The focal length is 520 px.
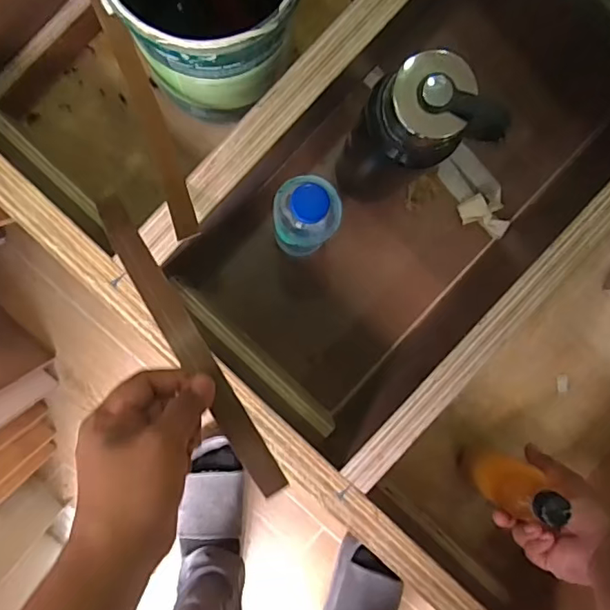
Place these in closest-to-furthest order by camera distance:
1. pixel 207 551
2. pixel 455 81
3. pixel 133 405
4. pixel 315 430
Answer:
1. pixel 133 405
2. pixel 455 81
3. pixel 315 430
4. pixel 207 551

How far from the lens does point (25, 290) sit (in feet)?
2.661

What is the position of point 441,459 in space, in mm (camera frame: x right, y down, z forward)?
(171, 193, 651)

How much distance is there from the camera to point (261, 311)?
2.127ft

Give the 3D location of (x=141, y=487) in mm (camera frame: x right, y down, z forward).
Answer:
(-95, 106, 301)

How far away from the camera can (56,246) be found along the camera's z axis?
18.86 inches

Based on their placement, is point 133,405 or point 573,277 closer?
point 133,405

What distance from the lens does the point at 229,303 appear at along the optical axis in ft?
2.093

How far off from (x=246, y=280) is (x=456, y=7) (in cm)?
41.8

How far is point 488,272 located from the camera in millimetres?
626

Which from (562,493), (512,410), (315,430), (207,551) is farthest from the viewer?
(207,551)

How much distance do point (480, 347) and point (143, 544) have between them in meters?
0.355

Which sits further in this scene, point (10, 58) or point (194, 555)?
point (194, 555)

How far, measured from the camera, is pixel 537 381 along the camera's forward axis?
2.200ft

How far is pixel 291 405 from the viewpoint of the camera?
0.601 metres

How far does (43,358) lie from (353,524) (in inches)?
21.31

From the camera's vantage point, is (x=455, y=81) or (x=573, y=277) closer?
(x=455, y=81)

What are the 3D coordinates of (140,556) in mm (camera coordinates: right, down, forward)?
(-95, 145, 301)

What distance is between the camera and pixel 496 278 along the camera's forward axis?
61.2cm

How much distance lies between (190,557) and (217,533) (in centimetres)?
5.6

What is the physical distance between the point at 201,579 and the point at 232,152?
577mm

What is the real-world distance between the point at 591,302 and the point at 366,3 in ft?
1.469

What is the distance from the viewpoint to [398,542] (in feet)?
1.691
